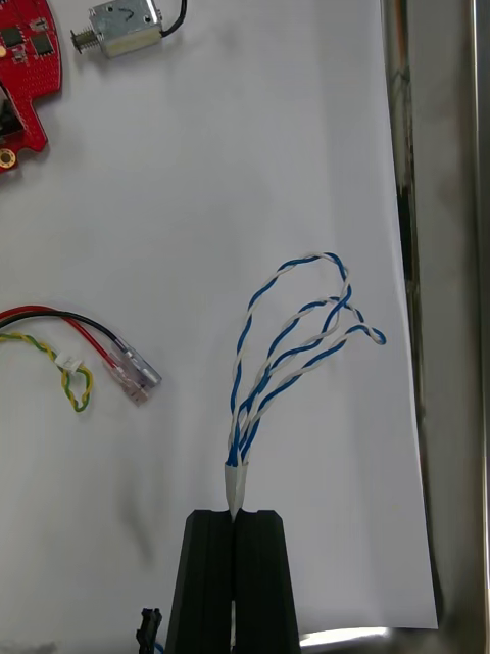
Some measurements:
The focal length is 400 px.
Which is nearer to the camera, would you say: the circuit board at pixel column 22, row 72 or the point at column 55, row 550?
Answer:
the circuit board at pixel column 22, row 72
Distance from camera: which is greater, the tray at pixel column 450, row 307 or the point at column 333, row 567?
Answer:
the point at column 333, row 567
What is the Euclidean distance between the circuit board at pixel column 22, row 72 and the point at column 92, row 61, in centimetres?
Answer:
roughly 2.2 centimetres
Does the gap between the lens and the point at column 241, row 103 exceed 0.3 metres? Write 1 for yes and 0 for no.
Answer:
0
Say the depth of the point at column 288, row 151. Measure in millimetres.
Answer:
roughly 145 millimetres
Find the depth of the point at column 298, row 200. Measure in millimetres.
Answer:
roughly 147 millimetres
